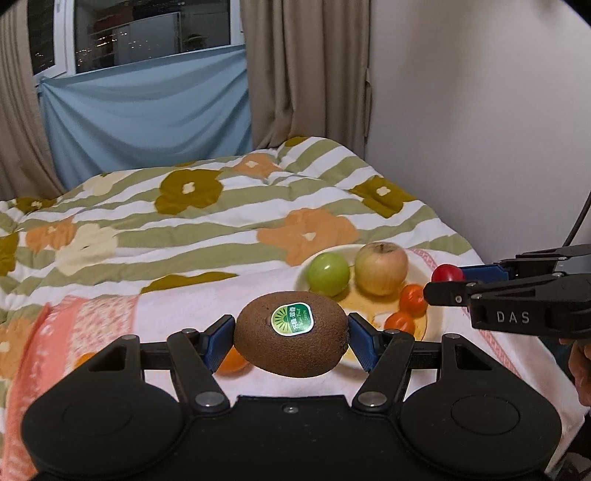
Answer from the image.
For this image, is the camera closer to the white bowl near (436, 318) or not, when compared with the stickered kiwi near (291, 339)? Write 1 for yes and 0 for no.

0

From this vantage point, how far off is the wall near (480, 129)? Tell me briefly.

Roughly 73.2 cm from the viewpoint.

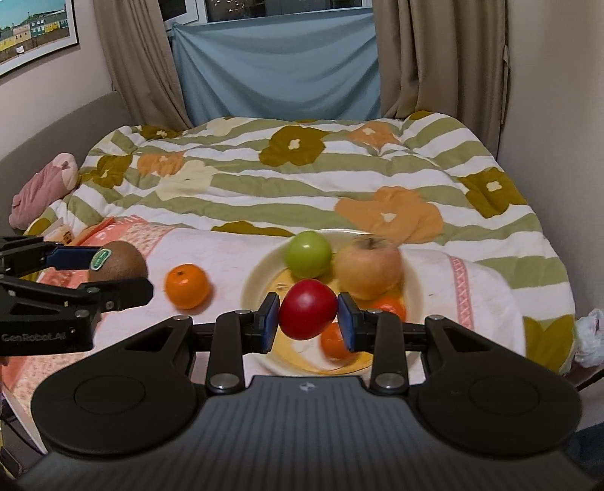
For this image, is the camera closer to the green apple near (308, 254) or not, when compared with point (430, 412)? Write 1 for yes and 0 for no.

0

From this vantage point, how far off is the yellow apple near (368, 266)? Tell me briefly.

Roughly 27.0 cm from the viewpoint.

